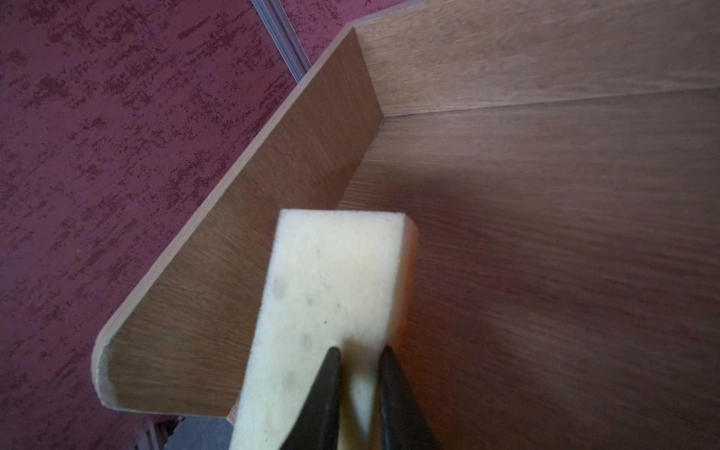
| depth reading for the spot at pixel [393, 203] | 184 mm. |
| the spot at pixel [555, 285] or the spot at pixel [122, 203] in front | The spot at pixel [555, 285]. |
| the spot at pixel [438, 322] ↔ the spot at pixel [555, 285] distance | 55 mm. |
